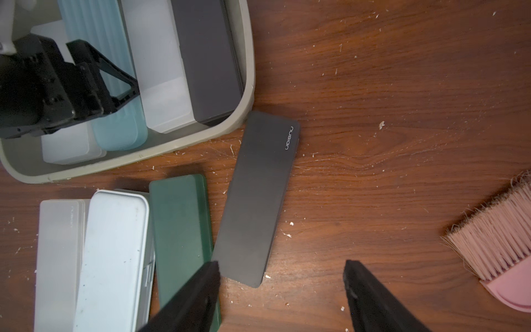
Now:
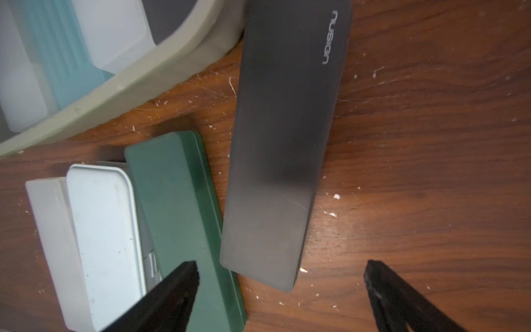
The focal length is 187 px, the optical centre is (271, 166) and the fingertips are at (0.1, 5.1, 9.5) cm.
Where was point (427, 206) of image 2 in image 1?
[341, 231]
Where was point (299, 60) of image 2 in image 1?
[273, 146]
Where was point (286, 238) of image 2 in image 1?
[258, 249]
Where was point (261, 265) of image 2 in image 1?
[240, 269]
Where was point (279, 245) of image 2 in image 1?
[253, 254]
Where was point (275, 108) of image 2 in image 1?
[258, 169]
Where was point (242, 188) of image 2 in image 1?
[233, 215]
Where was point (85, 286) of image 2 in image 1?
[77, 297]
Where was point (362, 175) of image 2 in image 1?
[306, 211]
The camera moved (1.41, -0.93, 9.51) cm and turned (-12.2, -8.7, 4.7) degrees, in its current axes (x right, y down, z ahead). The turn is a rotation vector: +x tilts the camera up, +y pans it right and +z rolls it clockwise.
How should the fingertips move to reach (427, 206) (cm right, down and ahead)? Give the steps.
Match in image 1: (341, 231)
Lens distortion: small
With the camera's turn undone = (341, 231) rotated by (12.2, 8.7, -4.7) degrees = (375, 185)
Parallax in x = 375 - 427 = -52 px
Pixels from centre = 375 - 271 = 104 px
Depth = (focal length * move right - pixels from centre * move ahead) / parallax = (187 * 1.41 - 104 * 9.51) / (-52) = (263.67 - 989.04) / (-52) = -725.37 / (-52) = 13.9 cm
Right of the camera: about 11.6 cm
Down from the camera: about 2.7 cm
From the fingertips = (right, down, depth) - fingertips = (11.6, 2.7, 13.9) - (0.1, 5.1, 9.5) = (11.5, -2.4, 4.4) cm
Would the fingertips close on that exact spot? no
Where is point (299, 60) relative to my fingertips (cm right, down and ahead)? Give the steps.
Match in image 1: (273, 146)
Lens distortion: small, but non-square pixels can throw off triangulation
Estimated depth: about 12.1 cm
Right of the camera: about 1.8 cm
Down from the camera: about -6.4 cm
From the fingertips = (right, down, depth) - fingertips = (1.8, -6.4, 12.1) - (0.1, 5.1, 9.5) = (1.7, -11.5, 2.6) cm
Would the fingertips close on that exact spot? no
